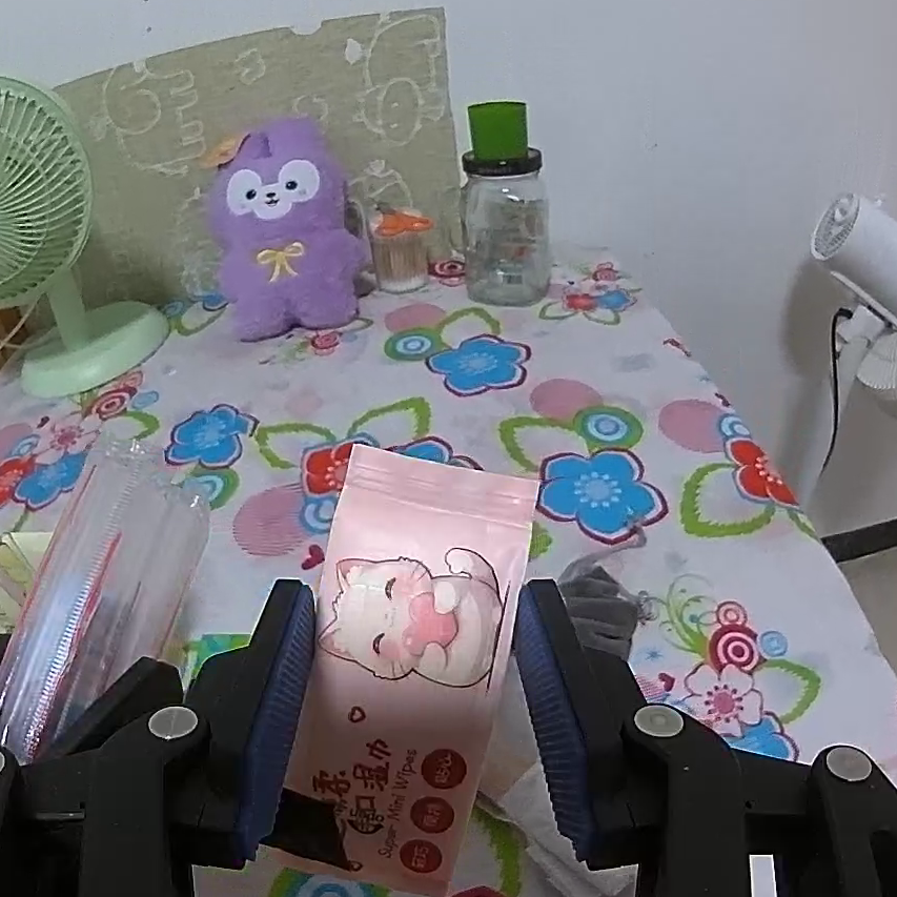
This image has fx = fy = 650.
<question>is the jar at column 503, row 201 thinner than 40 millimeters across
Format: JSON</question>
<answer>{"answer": false}</answer>
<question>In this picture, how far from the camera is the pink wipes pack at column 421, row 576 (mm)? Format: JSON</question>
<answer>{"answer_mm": 126}</answer>
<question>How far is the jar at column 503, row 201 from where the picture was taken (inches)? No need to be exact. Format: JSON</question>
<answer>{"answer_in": 22}</answer>
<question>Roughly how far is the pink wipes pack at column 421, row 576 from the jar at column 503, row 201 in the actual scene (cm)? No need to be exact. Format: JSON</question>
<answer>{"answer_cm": 49}</answer>
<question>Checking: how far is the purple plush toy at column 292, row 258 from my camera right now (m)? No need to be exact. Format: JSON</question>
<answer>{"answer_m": 0.58}</answer>
